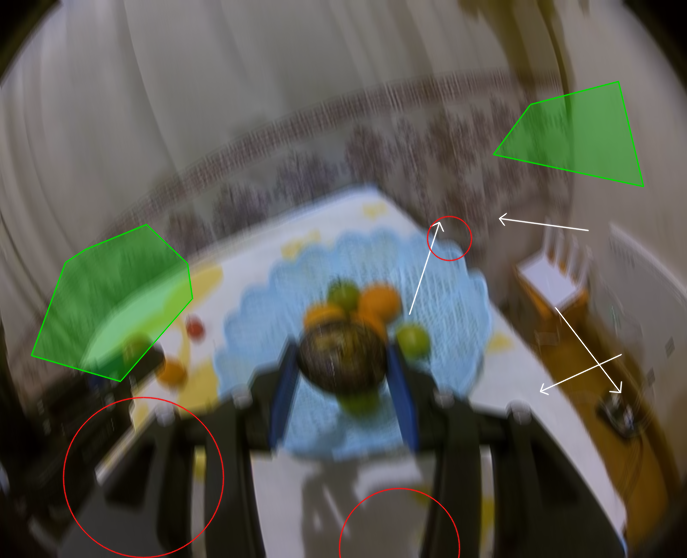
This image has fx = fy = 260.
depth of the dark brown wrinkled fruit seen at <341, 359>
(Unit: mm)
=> 104 mm
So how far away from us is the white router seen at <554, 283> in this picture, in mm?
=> 664 mm
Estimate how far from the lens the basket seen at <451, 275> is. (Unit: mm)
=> 205 mm
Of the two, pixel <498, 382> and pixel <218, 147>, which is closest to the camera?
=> Pixel <498, 382>
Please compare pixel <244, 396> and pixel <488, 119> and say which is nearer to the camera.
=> Pixel <244, 396>
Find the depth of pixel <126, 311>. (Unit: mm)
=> 473 mm
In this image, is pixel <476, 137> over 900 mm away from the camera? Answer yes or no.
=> No
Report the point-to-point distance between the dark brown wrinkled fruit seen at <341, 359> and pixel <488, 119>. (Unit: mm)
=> 701 mm
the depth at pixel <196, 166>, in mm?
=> 454 mm
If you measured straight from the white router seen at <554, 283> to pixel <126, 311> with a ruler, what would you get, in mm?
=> 1234 mm
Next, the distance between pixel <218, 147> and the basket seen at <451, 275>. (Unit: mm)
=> 497 mm
